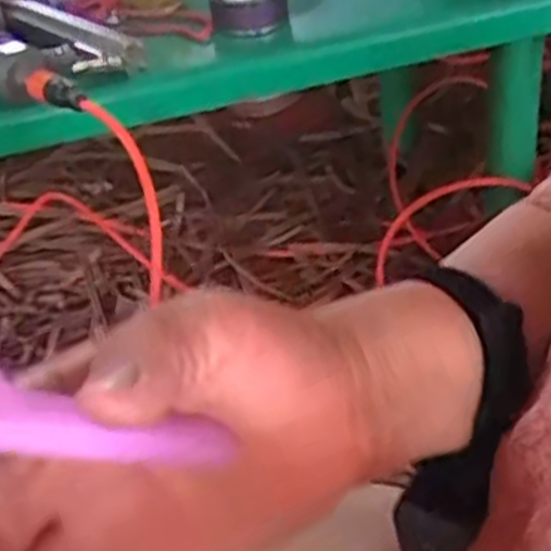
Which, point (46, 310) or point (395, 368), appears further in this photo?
point (46, 310)

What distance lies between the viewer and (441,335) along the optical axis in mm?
329

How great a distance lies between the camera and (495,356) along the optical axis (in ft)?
1.109

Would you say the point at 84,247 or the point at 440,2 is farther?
the point at 84,247

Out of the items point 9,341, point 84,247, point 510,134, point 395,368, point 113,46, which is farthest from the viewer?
point 84,247

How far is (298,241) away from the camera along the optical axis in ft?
5.012

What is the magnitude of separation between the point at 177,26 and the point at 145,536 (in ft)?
2.777

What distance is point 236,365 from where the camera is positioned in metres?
0.251

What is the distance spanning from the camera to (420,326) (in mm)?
328

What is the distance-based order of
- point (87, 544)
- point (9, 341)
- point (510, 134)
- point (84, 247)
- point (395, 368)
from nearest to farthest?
point (87, 544)
point (395, 368)
point (510, 134)
point (9, 341)
point (84, 247)

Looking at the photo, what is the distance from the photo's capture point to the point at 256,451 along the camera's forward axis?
26.6 cm

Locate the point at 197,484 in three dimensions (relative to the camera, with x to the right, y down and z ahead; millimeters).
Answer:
(-23, 61, 264)

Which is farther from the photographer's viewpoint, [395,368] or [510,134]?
[510,134]

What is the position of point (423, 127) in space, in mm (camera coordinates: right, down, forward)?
(261, -260, 1632)

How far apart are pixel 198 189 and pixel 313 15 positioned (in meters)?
0.752

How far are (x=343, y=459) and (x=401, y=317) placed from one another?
0.210 feet

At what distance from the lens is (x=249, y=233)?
5.252 feet

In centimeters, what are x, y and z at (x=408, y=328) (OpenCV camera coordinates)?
(4.7, 1.9, 32.5)

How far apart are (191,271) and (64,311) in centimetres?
21.8

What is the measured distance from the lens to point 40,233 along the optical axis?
63.03 inches

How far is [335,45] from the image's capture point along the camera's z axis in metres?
0.977

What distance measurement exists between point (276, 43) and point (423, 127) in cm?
70.5

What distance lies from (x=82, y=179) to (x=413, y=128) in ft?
2.164
